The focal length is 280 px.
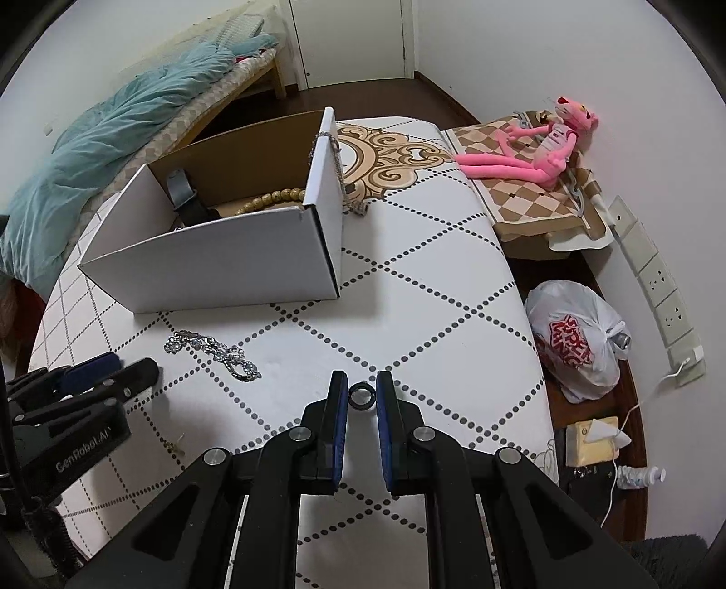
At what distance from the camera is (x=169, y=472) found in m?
0.114

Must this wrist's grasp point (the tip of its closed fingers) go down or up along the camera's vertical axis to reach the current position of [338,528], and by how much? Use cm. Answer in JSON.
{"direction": "down", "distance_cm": 6.6}

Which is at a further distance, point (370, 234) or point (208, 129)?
point (208, 129)

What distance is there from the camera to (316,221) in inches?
4.26

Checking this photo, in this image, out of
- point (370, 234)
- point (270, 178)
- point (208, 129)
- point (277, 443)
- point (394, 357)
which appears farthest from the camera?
point (208, 129)

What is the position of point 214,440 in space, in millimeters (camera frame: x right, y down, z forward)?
(-80, 72, 125)

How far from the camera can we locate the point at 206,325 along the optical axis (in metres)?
0.162

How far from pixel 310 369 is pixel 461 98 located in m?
1.599

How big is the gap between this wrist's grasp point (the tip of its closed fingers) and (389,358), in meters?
0.021

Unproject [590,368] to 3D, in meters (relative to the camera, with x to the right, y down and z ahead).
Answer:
(0.426, 0.112, 0.381)

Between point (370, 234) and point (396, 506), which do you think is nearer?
point (396, 506)

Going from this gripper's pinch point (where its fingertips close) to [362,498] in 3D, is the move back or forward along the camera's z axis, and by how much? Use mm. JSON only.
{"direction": "back", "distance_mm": 22}

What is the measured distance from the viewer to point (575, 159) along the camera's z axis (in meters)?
0.477

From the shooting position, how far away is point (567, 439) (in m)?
0.411

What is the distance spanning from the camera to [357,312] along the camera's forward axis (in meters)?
0.156

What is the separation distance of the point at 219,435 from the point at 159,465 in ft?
0.176

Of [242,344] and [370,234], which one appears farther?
[370,234]

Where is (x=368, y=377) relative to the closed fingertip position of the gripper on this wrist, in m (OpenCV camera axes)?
(0.003, -0.002, 0.008)

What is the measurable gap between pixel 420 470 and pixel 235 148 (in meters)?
0.234

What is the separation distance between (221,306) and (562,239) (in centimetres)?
62.3

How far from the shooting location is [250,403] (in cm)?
13.5

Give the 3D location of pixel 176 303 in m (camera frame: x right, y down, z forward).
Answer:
(-0.126, -0.003, 0.162)

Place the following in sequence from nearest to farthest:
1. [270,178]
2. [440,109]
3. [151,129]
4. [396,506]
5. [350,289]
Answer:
[396,506] < [350,289] < [270,178] < [151,129] < [440,109]

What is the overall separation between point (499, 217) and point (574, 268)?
1.138ft

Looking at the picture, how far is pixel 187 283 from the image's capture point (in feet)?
0.463

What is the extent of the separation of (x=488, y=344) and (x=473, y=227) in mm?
86

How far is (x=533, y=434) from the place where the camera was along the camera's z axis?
0.363 feet
